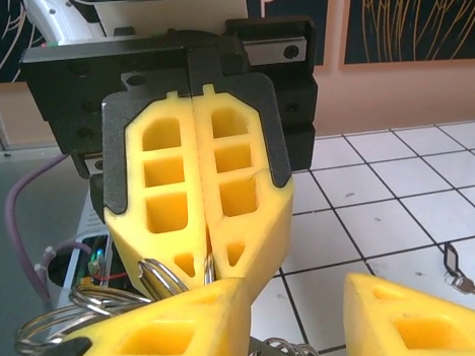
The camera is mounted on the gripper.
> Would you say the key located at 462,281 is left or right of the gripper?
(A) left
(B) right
(B)
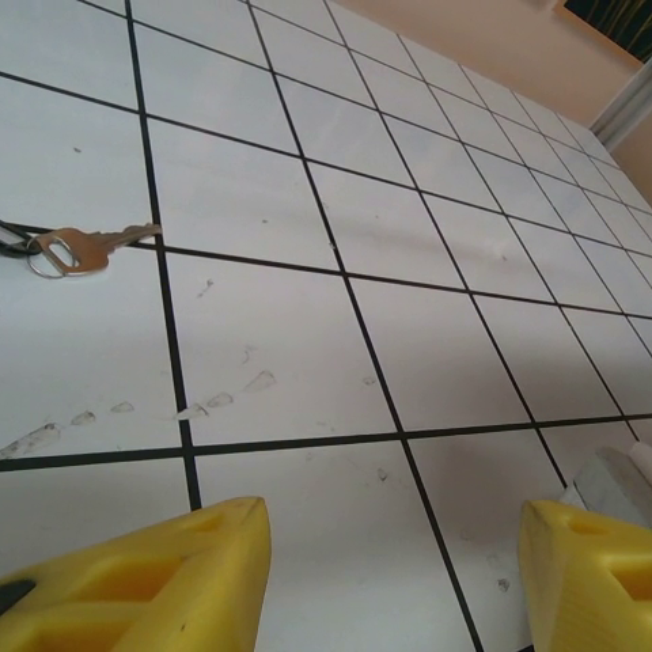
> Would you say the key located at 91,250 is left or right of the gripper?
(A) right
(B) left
(B)
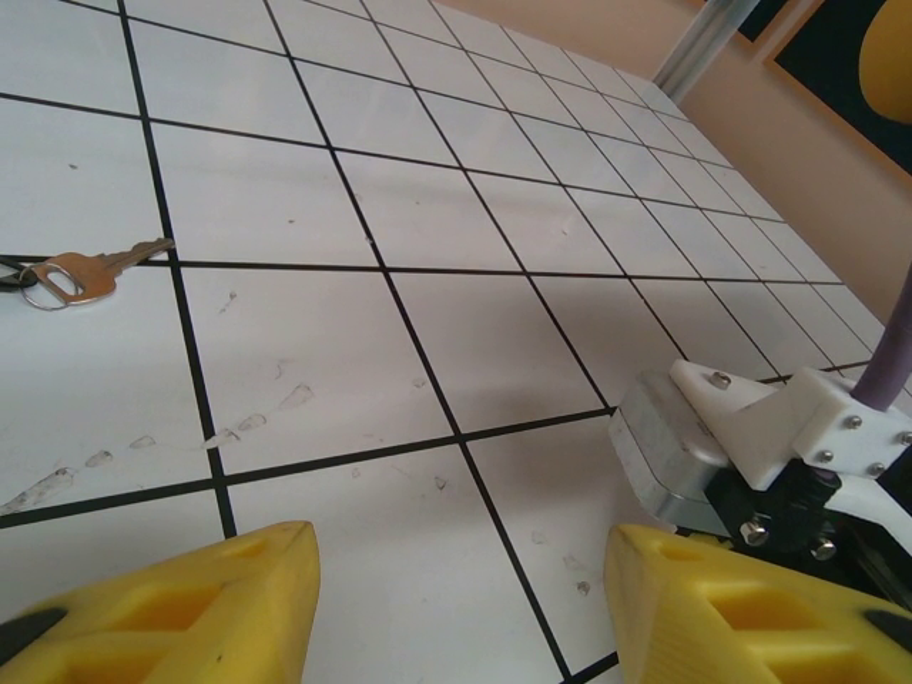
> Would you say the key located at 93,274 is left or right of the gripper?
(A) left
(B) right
(A)
